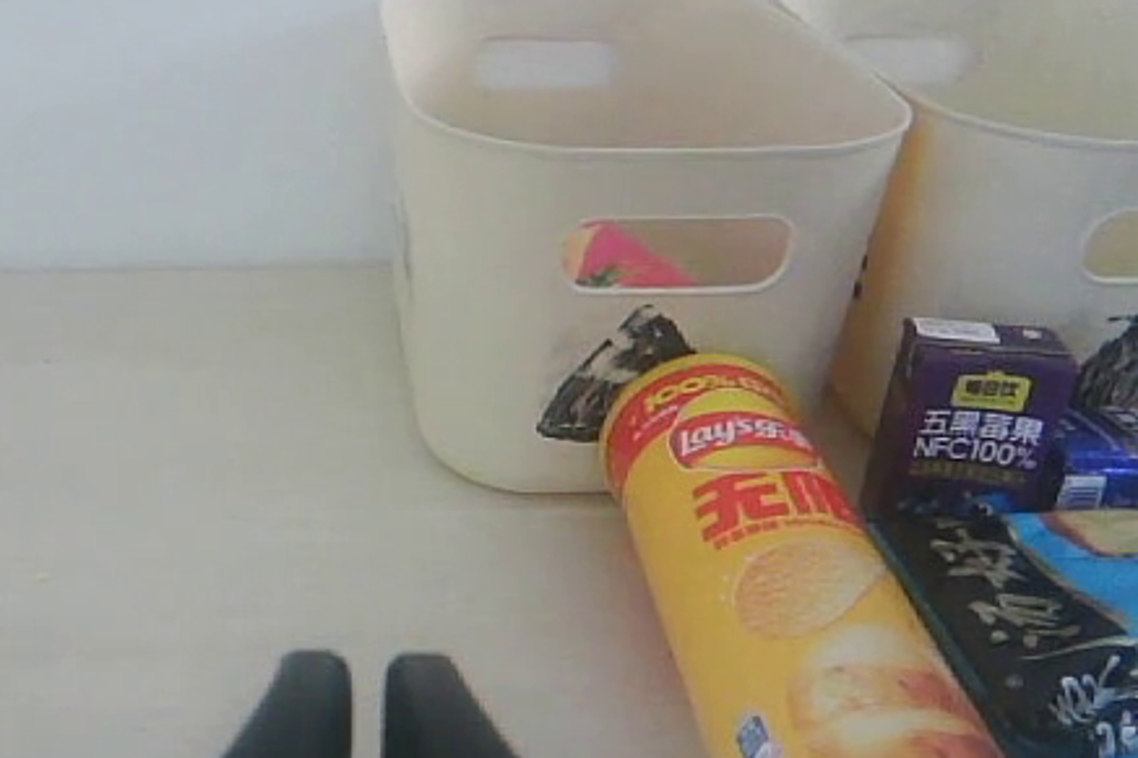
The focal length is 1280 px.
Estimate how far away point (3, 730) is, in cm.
39.0
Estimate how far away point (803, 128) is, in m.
0.544
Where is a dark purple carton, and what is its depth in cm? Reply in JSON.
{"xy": [980, 389], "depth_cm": 42.6}
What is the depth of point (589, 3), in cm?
62.1
